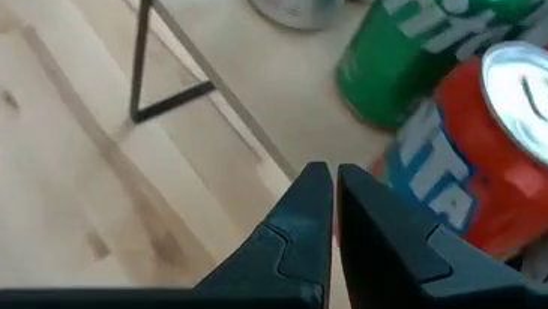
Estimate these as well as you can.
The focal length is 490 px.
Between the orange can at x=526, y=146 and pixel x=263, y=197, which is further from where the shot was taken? pixel x=263, y=197
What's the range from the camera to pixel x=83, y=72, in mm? roughly 430 mm
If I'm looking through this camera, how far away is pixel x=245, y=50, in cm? roughly 30.0 cm
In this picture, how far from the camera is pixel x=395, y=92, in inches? roughly 10.4 in
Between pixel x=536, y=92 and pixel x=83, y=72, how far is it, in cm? roughly 37.5 cm
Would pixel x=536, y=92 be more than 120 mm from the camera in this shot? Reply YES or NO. YES
